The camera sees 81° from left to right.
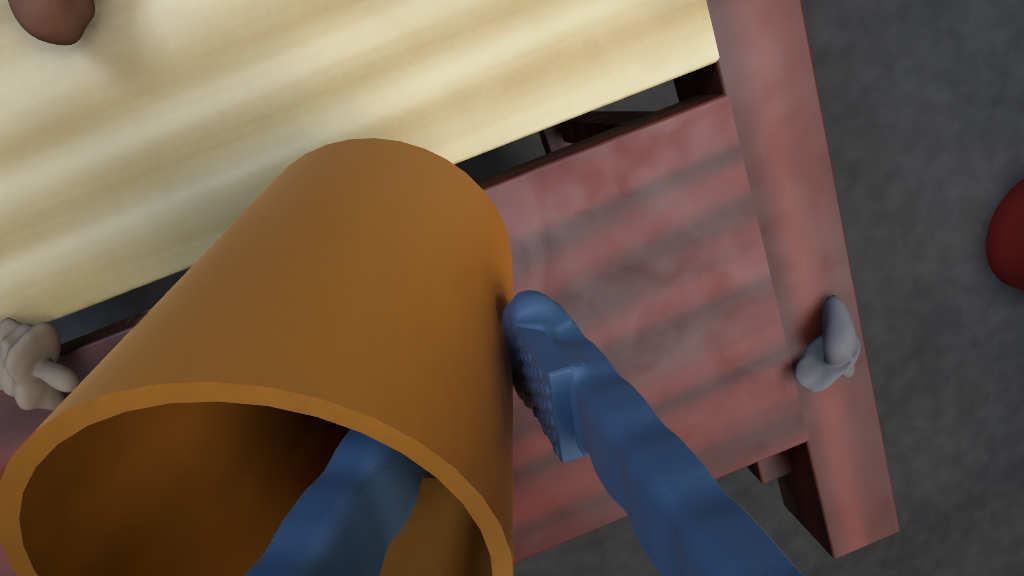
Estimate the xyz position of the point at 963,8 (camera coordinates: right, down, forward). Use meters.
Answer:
(0.788, -0.488, 1.057)

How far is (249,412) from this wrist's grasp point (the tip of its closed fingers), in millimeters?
88

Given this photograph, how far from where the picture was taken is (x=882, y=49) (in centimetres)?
105.6

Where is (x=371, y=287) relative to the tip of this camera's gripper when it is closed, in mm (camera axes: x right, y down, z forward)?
(-26, -17, -48)

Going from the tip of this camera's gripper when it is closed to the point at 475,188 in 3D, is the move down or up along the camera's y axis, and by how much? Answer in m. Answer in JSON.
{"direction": "up", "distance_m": 0.051}

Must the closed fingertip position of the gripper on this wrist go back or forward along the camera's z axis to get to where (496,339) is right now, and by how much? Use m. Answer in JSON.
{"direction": "back", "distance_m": 0.021}

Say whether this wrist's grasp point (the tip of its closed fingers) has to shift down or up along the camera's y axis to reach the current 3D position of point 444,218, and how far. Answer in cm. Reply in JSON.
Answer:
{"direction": "up", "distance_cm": 3.7}

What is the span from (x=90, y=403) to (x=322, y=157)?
0.376 ft

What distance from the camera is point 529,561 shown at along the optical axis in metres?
1.25

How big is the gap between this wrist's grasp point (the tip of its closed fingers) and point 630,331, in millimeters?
176

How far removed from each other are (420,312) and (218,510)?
0.09 meters

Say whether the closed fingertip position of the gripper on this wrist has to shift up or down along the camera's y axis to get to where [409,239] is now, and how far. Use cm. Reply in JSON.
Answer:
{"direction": "up", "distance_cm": 2.9}

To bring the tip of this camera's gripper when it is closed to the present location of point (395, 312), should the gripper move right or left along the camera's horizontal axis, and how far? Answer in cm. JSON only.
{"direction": "left", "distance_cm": 2.0}

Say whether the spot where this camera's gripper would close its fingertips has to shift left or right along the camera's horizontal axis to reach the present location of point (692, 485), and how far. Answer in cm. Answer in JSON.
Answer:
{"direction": "right", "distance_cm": 3.3}

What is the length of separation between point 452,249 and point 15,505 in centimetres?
10.3

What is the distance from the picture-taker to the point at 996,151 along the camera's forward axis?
45.03 inches

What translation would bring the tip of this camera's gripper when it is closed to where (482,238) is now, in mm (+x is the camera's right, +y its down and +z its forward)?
(-5, -32, 10)

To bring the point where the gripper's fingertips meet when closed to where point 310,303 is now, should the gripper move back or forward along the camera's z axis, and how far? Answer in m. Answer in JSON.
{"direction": "back", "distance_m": 0.059}

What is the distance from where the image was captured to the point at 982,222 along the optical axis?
1.18 m

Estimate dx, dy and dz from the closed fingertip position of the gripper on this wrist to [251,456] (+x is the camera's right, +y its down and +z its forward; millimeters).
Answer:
(-77, 36, 12)
